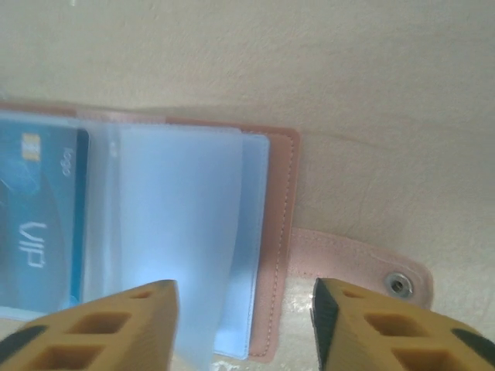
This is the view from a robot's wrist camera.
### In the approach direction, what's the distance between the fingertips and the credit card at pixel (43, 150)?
~5.4 cm

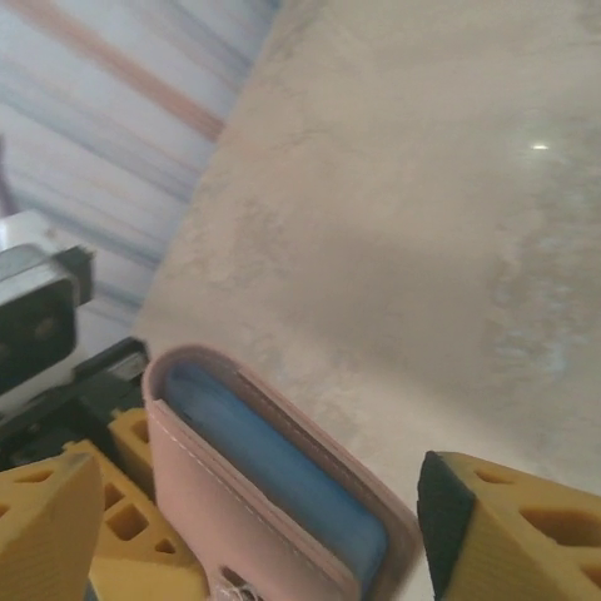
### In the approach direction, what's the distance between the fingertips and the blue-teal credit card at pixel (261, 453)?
~1.4 cm

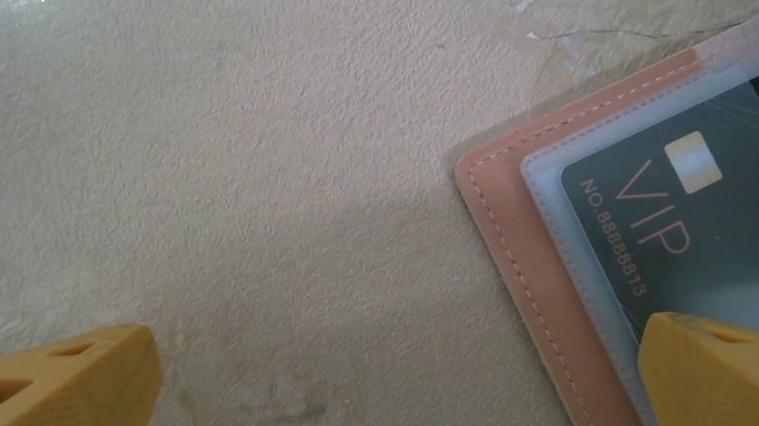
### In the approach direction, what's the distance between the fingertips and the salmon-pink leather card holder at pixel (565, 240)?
~1.3 cm

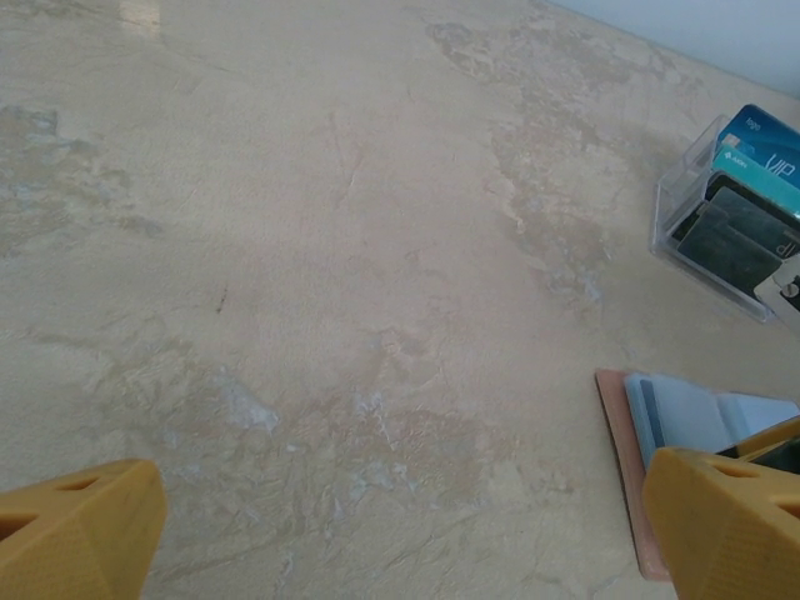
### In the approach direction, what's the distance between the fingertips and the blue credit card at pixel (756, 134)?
~32.2 cm

